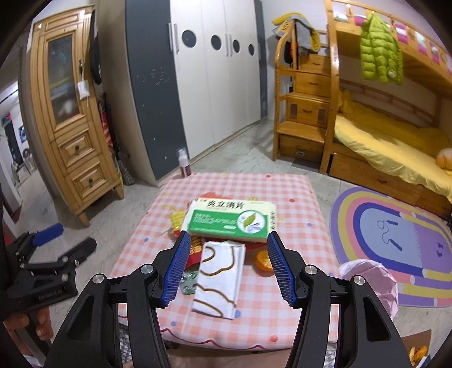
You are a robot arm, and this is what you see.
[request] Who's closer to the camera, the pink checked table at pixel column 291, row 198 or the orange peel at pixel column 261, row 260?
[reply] the orange peel
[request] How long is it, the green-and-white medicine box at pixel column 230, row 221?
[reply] 6.5 inches
